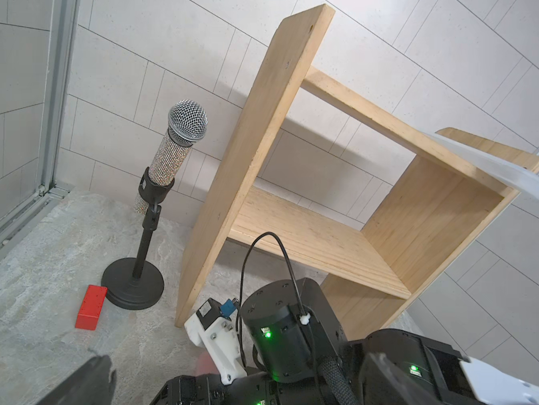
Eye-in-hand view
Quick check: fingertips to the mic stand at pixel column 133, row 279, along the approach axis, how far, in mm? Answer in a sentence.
The approach-axis offset between the TCP and the mic stand is 318 millimetres.
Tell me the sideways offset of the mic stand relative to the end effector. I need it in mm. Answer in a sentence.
The TCP must translate sideways to align with the mic stand, by 188 millimetres left.
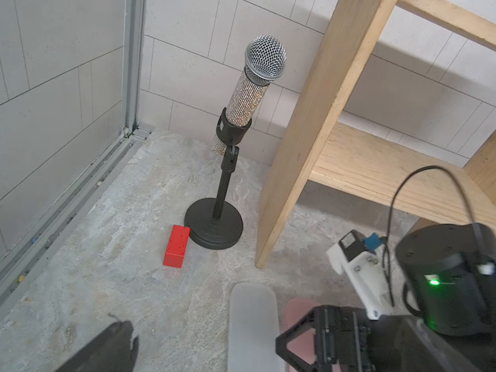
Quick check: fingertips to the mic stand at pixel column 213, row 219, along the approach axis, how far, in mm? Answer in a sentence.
The approach-axis offset between the TCP and the mic stand is 355 millimetres.
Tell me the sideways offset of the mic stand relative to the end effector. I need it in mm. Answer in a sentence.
The TCP must translate sideways to align with the mic stand, by 98 millimetres left.
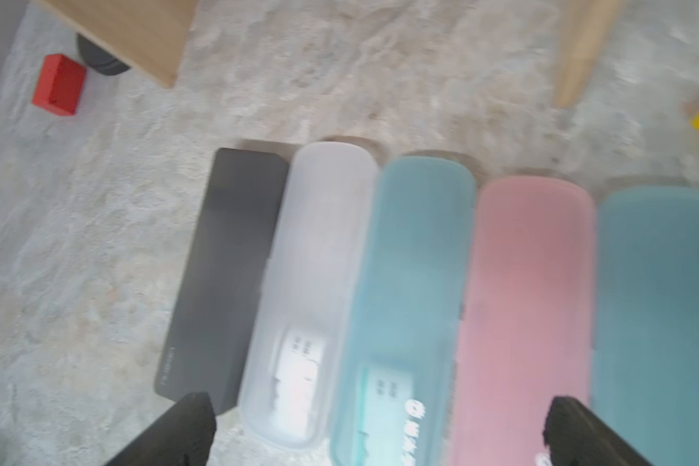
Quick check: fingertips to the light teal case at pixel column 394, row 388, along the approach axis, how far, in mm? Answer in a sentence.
The approach-axis offset between the TCP and the light teal case at pixel column 394, row 388 is 108 millimetres.
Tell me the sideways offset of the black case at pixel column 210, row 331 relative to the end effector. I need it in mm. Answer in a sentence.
The TCP must translate sideways to align with the black case at pixel column 210, row 331, by 138 millimetres left.
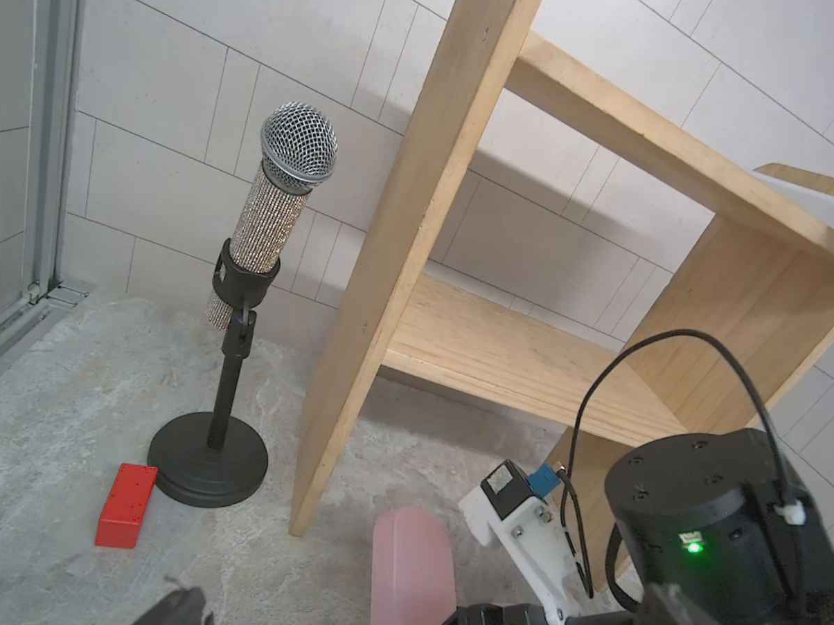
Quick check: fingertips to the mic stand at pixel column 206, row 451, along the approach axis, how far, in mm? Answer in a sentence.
The approach-axis offset between the TCP and the mic stand at pixel column 206, row 451 is 294 millimetres.
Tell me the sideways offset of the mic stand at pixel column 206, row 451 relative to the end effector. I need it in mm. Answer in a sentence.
The TCP must translate sideways to align with the mic stand at pixel column 206, row 451, by 211 millimetres left.
